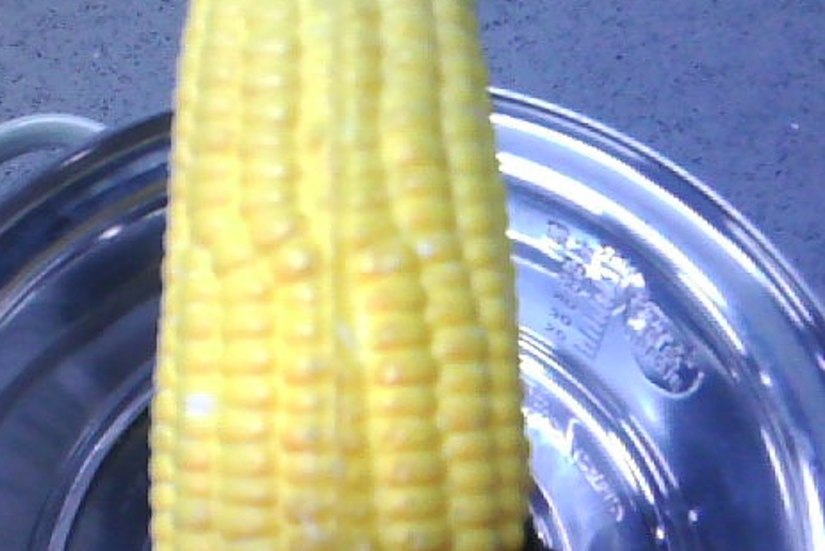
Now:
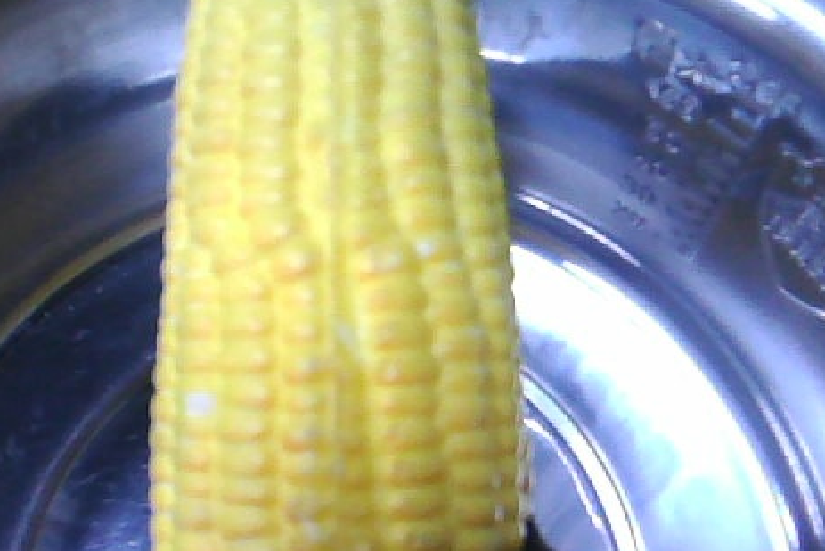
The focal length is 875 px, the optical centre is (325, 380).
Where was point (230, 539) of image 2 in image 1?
moved
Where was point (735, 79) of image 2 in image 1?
[604, 255]
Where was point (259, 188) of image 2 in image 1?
moved
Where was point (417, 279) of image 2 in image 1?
moved
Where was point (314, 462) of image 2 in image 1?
moved
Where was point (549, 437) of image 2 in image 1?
hidden
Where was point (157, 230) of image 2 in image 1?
hidden
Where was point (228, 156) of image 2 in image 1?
moved
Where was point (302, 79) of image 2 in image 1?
moved
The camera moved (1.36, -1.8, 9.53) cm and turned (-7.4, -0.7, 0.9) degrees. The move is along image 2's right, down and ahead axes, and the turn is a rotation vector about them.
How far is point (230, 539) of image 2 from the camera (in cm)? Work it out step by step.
In image 1: it moved, so can't triangulate
Depth by eye ≈ 9.4 cm
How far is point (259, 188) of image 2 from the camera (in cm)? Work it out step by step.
In image 1: it moved, so can't triangulate
Depth by eye ≈ 9.8 cm
